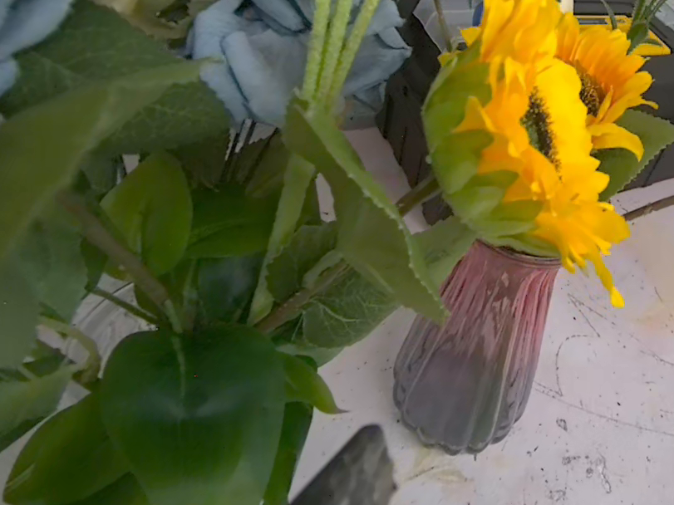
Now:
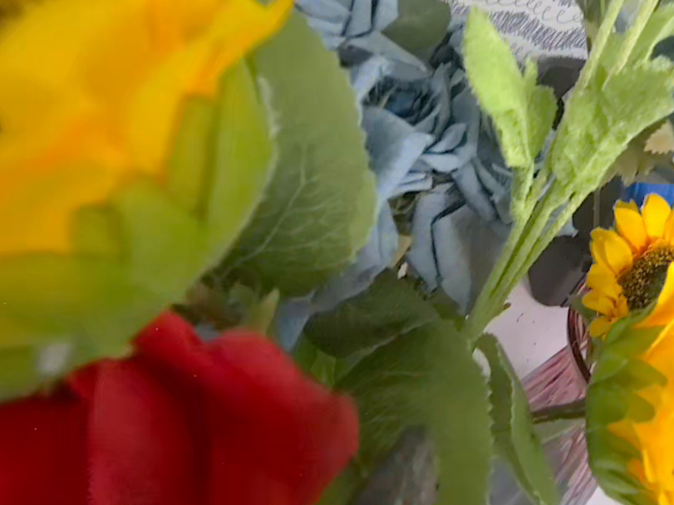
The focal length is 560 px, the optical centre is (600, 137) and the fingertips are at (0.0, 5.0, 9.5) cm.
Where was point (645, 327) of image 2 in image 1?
[479, 39]
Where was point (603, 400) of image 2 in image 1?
[442, 111]
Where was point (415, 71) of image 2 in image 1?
out of view
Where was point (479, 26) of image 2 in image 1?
out of view
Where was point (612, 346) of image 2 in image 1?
[449, 68]
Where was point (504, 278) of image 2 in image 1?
[324, 70]
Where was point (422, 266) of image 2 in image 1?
[221, 90]
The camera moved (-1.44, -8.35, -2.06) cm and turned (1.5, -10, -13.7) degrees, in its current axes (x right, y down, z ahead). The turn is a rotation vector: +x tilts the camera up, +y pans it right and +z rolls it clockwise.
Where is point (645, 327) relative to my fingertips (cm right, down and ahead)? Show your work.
Same point in image 1: (479, 39)
Lens distortion: small
With the camera's turn undone = (479, 39) rotated by (-1.5, 10, 13.7) degrees = (602, 42)
Shift in y = 42 - 327 = -285 px
Pixels from centre = 42 - 137 = -95 px
Depth = (focal length * move down - pixels from centre * move ahead) / shift = (560 * (-8.35) - (-95) * (-2.06)) / (-285) = (-4676 - 195.7) / (-285) = -4871.7 / (-285) = 17.1 cm
Right of the camera ~ 1.4 cm
Down from the camera ~ 5.4 cm
From the fingertips = (right, down, depth) - fingertips = (1.4, 5.4, 17.1) - (0.0, 5.0, 9.5) = (1.4, 0.4, 7.6) cm
Between the fingers? no
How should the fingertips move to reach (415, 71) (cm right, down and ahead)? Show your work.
Same point in image 1: out of view, so can't triangulate
Depth ~ 21.4 cm
Right of the camera = (x - centre x) * depth / focal length = (415 - 600) * 21.4 / 560 = -7.1 cm
Down from the camera = (y - centre y) * depth / focal length = (71 - 137) * 21.4 / 560 = -2.5 cm
From the fingertips = (right, down, depth) - fingertips = (-7.1, -2.5, 21.4) - (0.0, 5.0, 9.5) = (-7.1, -7.5, 11.9) cm
Between the fingers? no
